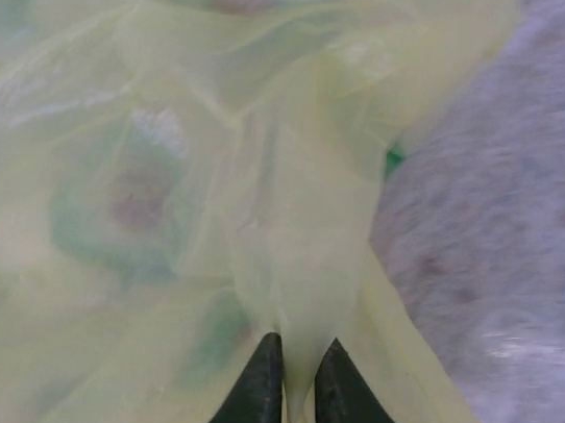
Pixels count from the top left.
### How far must the fingertips go to be at the bag at (174, 141)?
8.9 centimeters

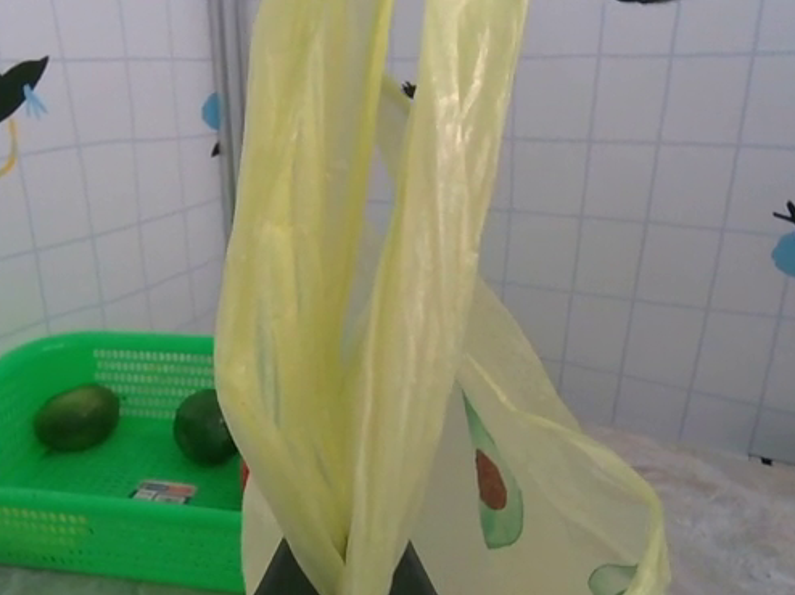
### How far must the fingertips go to be at the thin translucent pale-yellow plastic bag at (395, 410)?
2.7 centimeters

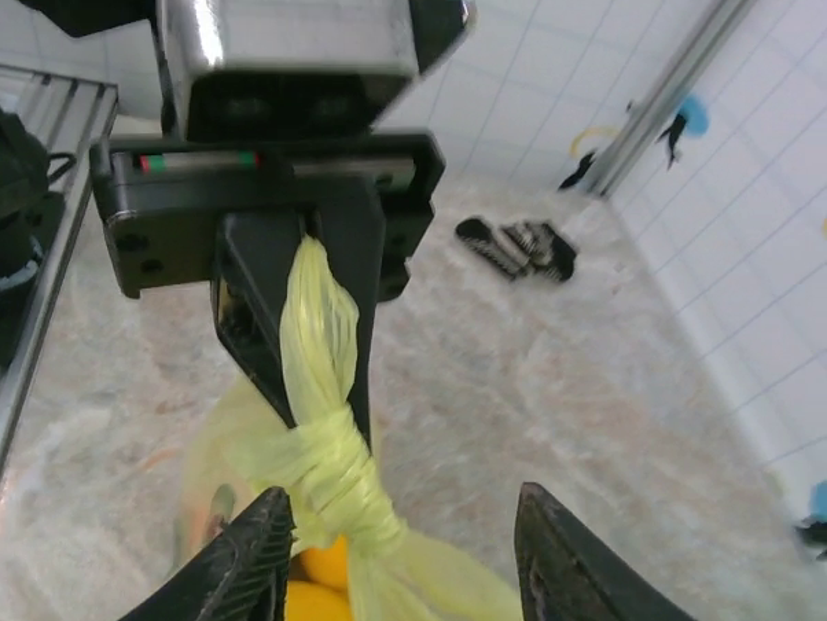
### How far must the fingertips go to be at the orange-yellow fruit at (319, 620)?
29.1 centimeters

